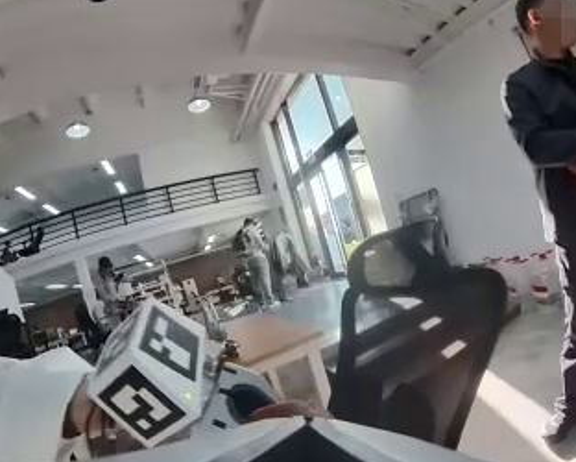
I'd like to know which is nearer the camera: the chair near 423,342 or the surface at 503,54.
chair near 423,342
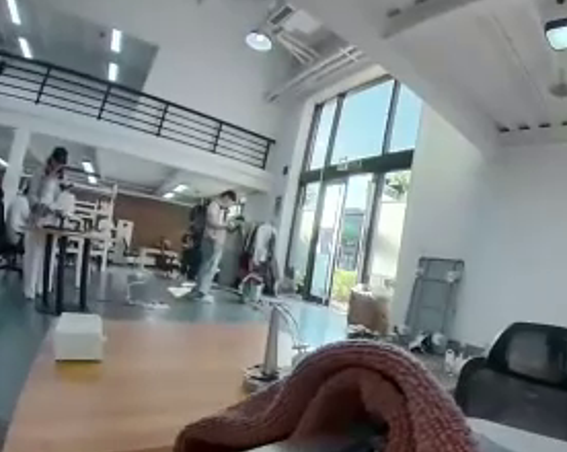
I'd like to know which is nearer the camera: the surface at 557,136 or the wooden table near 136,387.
wooden table near 136,387
